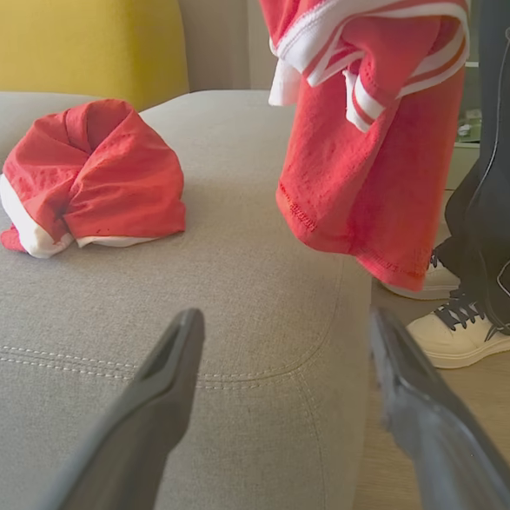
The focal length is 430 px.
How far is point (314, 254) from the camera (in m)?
0.424
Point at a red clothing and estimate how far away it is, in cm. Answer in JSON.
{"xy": [94, 177], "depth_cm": 38.9}
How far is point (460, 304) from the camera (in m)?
0.834
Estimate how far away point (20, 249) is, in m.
0.390
